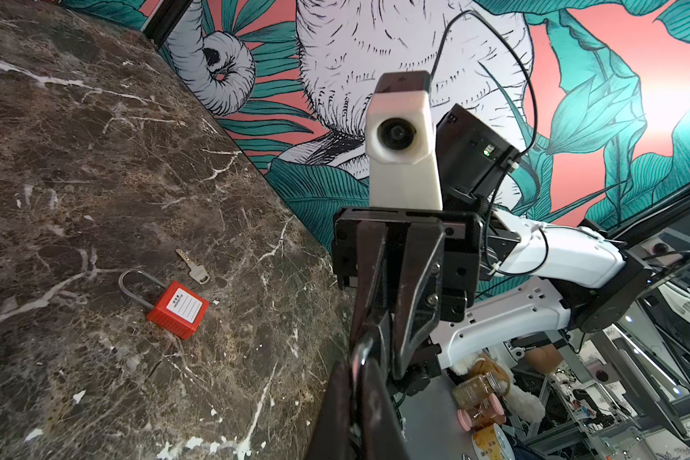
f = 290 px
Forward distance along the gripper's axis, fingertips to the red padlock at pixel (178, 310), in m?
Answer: roughly 0.16 m
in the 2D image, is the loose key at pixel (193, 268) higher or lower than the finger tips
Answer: higher
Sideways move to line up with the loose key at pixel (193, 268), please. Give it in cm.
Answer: left: 20 cm
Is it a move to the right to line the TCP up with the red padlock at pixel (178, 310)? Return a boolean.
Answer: false
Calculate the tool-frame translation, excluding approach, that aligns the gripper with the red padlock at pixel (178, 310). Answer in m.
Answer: left: 0.18 m / down: 0.13 m
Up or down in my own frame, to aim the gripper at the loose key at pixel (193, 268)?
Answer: down
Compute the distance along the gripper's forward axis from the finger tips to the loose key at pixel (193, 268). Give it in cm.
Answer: roughly 24 cm
